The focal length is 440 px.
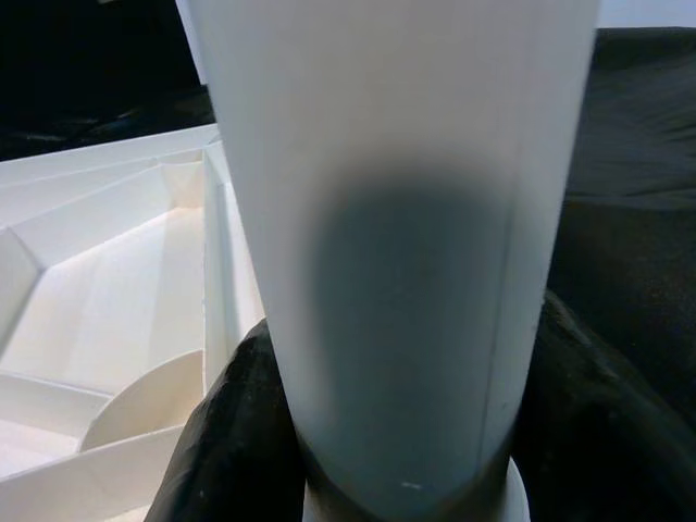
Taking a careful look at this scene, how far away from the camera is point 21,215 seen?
29.8 cm

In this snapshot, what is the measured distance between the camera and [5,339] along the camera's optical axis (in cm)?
21.7

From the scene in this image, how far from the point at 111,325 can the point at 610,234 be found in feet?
0.98

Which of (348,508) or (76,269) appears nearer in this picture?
(348,508)

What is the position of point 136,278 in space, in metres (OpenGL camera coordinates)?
(-0.127, -0.014, -0.261)

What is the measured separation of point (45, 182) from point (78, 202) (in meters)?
0.04

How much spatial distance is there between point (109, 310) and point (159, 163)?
5.15 inches

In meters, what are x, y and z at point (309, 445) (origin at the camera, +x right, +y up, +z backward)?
(-0.006, -0.027, -0.062)

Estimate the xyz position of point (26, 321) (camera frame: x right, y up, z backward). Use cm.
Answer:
(-17.1, -3.5, -23.0)

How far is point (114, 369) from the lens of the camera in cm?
20.1

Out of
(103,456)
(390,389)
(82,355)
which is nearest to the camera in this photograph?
(390,389)

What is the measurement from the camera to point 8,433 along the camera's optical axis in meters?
0.17

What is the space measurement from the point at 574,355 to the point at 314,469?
0.131ft

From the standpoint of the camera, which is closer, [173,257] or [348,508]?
[348,508]

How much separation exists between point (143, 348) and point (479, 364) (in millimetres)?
199

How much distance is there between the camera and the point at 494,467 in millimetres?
62

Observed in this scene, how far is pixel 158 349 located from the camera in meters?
0.21

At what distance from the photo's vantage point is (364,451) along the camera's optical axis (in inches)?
2.23

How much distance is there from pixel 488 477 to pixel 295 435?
28 millimetres

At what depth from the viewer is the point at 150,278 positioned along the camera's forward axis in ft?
0.85

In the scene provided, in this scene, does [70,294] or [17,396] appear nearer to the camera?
[17,396]

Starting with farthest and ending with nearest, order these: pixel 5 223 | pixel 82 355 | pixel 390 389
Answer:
1. pixel 5 223
2. pixel 82 355
3. pixel 390 389

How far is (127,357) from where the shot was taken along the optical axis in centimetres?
20.7
